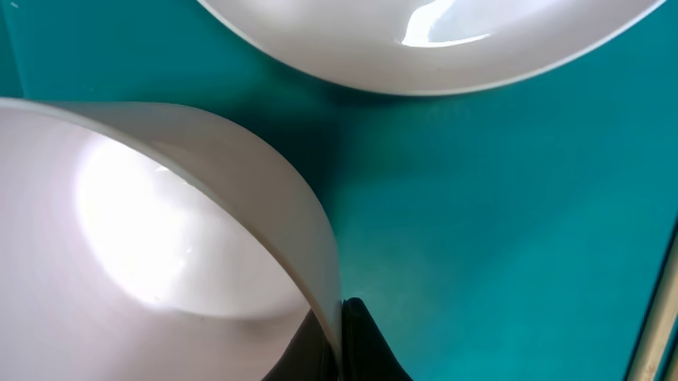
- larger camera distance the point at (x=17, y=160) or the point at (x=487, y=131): point at (x=487, y=131)
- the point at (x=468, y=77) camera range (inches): 4
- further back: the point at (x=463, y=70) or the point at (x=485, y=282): point at (x=485, y=282)
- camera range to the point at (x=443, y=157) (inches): 5
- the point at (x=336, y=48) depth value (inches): 4
